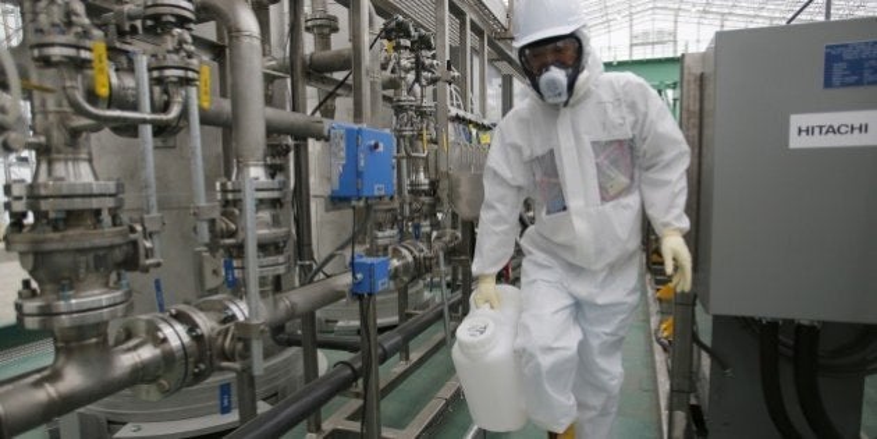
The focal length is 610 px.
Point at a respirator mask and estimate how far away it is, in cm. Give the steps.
Location: (554, 66)
Endpoints: (544, 101), (564, 35)
Span in pixels = sqrt((564 - 544)^2 + (101 - 35)^2) = 69 px
Physical span: about 20.5 cm
Distance from the camera = focal length * physical span / span in pixels = 610 * 20.5 / 69 = 181.2 cm
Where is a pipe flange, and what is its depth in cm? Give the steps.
Location: (71, 308)
Endpoints: (16, 310), (131, 304)
Span in pixels = sqrt((131 - 16)^2 + (310 - 304)^2) = 115 px
Physical span: about 24.3 cm
Distance from the camera = focal length * physical span / span in pixels = 610 * 24.3 / 115 = 128.9 cm
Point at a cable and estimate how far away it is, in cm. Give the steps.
Location: (343, 80)
Endpoints: (312, 114), (383, 29)
Span in pixels = sqrt((383 - 312)^2 + (114 - 29)^2) = 111 px
Physical span: about 47.0 cm
Distance from the camera = focal length * physical span / span in pixels = 610 * 47.0 / 111 = 258.3 cm
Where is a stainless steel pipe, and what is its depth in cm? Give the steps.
Location: (270, 120)
Endpoints: (201, 110), (327, 128)
Span in pixels = sqrt((327 - 201)^2 + (128 - 110)^2) = 127 px
Physical span: about 42.2 cm
Distance from the camera = focal length * physical span / span in pixels = 610 * 42.2 / 127 = 202.7 cm
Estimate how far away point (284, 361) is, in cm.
294.7
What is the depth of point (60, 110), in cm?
130.0
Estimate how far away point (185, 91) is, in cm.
148.6
